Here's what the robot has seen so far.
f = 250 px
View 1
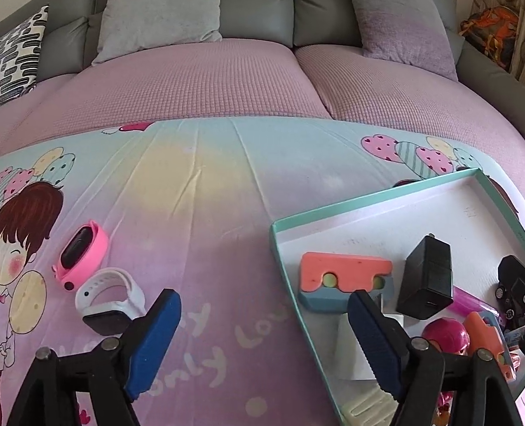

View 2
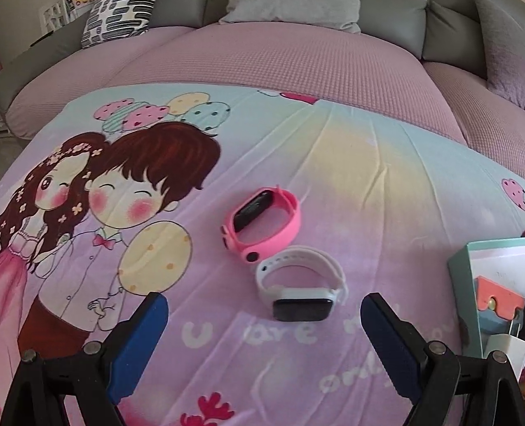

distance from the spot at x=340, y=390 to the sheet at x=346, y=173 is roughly 18 cm
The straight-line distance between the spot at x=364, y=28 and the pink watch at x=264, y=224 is 77 cm.
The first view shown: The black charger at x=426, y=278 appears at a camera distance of 14 cm.
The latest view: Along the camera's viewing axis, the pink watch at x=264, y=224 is 20 cm out.
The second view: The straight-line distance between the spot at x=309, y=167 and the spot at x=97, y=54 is 87 cm.
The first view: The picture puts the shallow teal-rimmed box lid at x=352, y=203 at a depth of 20 cm.
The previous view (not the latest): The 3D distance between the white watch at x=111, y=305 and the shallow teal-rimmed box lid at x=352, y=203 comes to 19 cm.
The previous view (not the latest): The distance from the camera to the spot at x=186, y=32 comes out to 56 cm.
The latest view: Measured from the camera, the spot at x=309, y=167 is 23 cm away.
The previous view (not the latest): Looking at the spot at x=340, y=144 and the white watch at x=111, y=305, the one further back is the spot at x=340, y=144.
